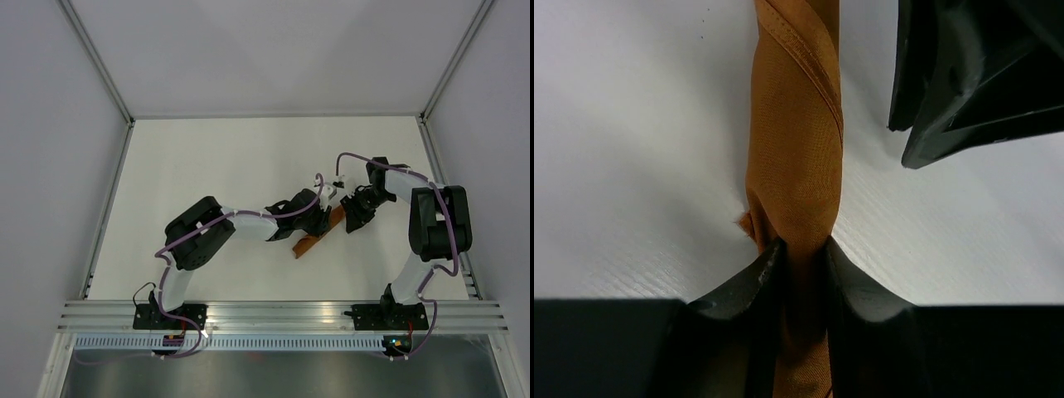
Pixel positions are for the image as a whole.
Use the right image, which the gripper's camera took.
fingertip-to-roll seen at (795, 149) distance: 4.2 cm
